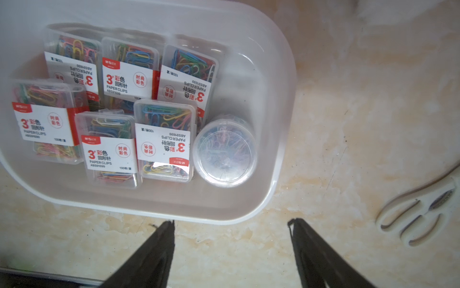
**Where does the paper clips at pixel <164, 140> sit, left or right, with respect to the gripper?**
Left

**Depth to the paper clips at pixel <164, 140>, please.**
Approx. 14.4 cm

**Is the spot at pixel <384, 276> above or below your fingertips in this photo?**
Below

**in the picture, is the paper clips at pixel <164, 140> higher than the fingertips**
Yes

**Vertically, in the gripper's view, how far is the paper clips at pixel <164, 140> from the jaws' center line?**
Up by 2.5 cm

